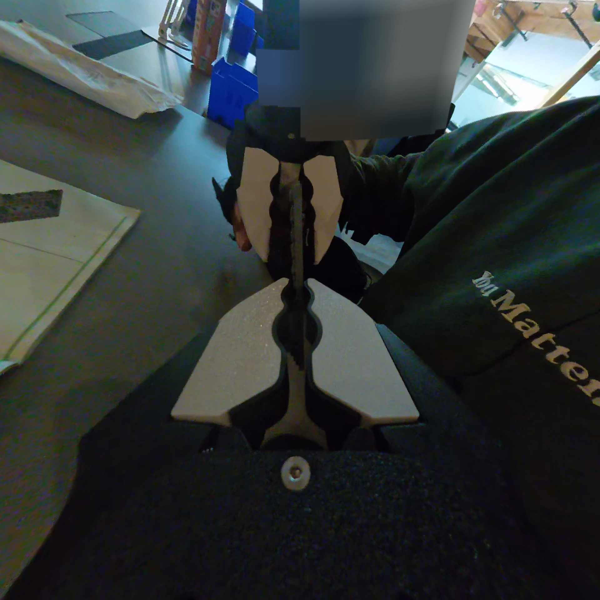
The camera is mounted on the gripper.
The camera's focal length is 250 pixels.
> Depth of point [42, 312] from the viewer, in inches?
7.9
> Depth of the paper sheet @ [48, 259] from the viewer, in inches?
8.9
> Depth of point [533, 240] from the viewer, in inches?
8.4
